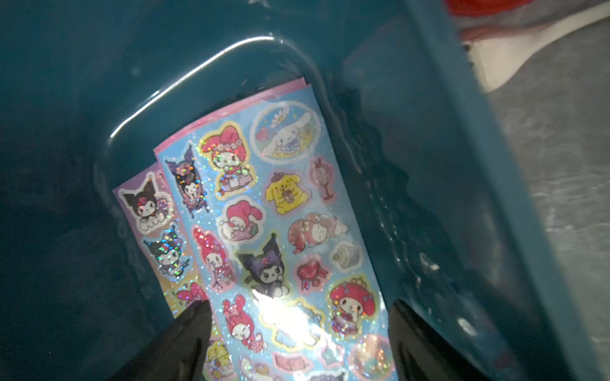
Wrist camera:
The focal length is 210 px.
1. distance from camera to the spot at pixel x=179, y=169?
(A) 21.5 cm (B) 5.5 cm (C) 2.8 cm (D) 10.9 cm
D
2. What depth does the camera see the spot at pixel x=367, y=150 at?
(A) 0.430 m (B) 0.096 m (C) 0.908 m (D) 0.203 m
B
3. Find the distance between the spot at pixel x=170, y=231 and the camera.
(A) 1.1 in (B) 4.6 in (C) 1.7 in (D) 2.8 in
B
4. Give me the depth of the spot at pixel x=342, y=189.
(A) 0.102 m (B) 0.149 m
A
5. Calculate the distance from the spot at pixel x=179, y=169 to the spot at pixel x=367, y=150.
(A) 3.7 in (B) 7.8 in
A
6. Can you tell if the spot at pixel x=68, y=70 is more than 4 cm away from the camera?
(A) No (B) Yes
B
